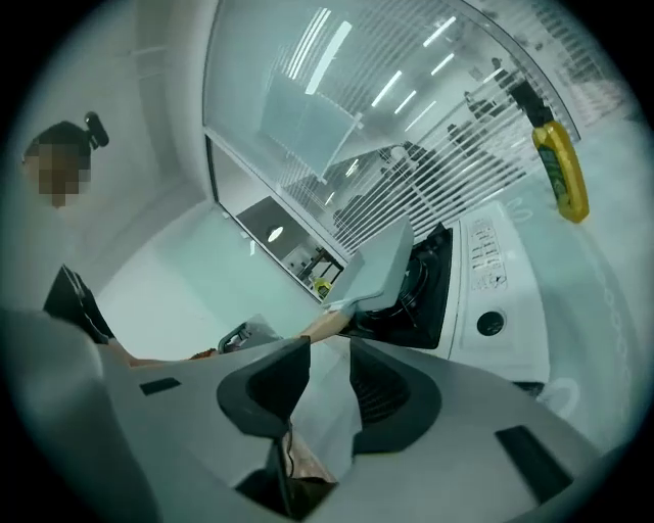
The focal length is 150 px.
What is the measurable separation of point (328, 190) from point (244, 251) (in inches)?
52.11

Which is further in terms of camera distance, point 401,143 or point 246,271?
point 246,271

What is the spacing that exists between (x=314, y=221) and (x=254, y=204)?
1.537 metres

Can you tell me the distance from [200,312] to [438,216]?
1.977 metres

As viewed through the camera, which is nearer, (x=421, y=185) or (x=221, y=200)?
(x=421, y=185)

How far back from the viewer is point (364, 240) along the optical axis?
76.2cm

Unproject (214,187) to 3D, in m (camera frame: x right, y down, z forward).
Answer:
(-1.209, -0.816, 1.344)

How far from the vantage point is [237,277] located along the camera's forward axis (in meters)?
1.516

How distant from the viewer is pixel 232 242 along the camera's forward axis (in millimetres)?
1570

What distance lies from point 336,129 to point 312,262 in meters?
1.719

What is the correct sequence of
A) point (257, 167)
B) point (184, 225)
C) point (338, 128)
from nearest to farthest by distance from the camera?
point (338, 128) < point (257, 167) < point (184, 225)

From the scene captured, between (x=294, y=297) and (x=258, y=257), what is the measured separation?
2.011 ft

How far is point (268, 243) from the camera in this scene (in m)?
1.932

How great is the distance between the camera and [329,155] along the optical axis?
0.553m

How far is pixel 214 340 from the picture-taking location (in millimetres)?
1263

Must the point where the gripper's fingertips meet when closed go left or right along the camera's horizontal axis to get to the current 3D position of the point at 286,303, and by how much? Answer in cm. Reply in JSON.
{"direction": "left", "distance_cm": 44.2}

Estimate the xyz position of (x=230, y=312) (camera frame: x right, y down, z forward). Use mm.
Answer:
(-992, 501, 1403)

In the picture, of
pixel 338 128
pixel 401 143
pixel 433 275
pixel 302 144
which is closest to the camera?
pixel 433 275

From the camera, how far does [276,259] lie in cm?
171.7

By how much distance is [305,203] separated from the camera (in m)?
0.821

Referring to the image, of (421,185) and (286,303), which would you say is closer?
(421,185)

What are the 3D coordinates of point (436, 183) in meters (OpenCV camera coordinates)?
(0.352, -0.257, 0.402)

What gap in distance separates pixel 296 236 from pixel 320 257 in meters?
0.449

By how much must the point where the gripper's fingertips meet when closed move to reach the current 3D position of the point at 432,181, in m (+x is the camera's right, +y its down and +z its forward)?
(0.347, -0.318, 0.300)

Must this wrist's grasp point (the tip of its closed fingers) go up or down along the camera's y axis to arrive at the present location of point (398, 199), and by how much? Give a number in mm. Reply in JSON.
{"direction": "up", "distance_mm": 292}

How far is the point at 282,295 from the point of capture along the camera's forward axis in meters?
1.666

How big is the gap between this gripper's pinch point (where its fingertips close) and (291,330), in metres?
1.702
